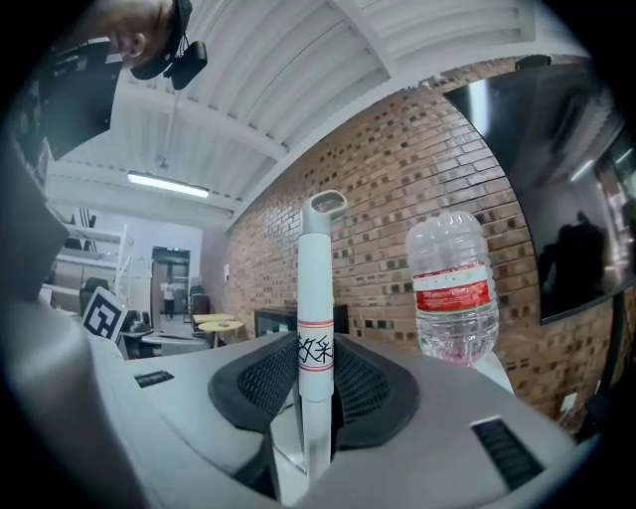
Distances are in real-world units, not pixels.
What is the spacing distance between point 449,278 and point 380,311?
0.523m

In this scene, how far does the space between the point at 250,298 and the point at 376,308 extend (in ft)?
5.246

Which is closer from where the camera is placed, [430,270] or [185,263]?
[430,270]

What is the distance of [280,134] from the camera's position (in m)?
1.577

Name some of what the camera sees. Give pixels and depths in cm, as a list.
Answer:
- white handle (320, 288): 8.6 cm

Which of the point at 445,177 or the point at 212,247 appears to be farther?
the point at 212,247

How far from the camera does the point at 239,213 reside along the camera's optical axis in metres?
2.495

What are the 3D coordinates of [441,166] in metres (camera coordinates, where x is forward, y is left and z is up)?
(0.593, -0.643, 0.444)

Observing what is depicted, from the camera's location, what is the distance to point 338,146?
109.5 cm

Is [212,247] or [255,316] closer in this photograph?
[255,316]

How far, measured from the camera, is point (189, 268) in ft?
15.397

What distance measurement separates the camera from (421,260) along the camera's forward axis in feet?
1.255

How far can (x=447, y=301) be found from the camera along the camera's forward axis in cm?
29.3

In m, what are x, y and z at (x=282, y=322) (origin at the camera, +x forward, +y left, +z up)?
(0.622, 0.159, -0.315)

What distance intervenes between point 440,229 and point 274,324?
0.752m

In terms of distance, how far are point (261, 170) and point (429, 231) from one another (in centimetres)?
241.7

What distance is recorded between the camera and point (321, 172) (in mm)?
1194

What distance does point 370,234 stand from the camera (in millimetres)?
848
